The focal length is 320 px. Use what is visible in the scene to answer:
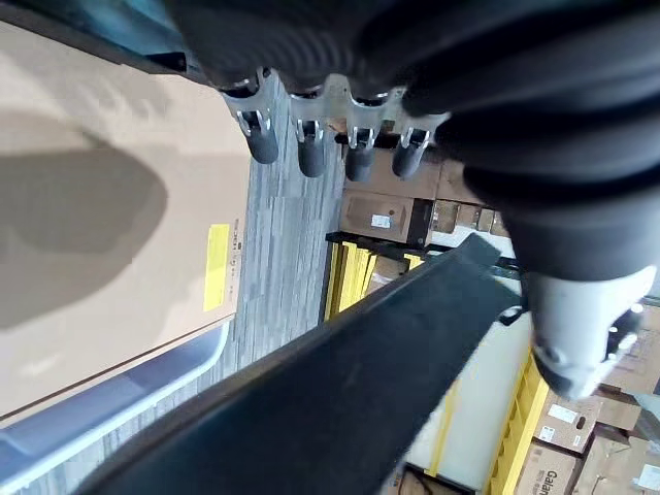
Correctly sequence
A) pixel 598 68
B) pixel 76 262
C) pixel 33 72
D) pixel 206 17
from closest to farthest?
pixel 598 68
pixel 206 17
pixel 33 72
pixel 76 262

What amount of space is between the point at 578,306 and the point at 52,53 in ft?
1.020

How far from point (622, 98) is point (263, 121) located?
117mm

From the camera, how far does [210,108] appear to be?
0.341m

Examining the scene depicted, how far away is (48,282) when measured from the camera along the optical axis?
234mm

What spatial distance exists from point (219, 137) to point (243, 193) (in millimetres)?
80

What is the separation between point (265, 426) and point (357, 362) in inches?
1.65

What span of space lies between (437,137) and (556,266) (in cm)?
4.0

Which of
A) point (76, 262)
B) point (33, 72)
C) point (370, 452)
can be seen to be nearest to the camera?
point (370, 452)

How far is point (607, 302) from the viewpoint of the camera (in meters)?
0.072

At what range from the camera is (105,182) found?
0.257 m

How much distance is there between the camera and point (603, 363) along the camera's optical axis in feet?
0.376

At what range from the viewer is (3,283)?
0.209 meters

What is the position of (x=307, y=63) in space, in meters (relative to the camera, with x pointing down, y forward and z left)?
(-0.045, 0.072, 0.007)

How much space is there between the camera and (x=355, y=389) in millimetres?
109

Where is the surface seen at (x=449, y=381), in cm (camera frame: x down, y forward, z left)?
(4.7, 13.3, -4.6)

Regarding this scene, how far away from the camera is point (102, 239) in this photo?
10.44 inches

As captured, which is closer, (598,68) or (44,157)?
(598,68)

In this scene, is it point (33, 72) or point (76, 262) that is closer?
point (33, 72)

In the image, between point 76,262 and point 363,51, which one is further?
point 76,262

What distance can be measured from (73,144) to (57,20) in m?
0.083

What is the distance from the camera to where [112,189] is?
0.264 m

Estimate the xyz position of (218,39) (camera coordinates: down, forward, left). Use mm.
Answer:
(-50, 70, 26)
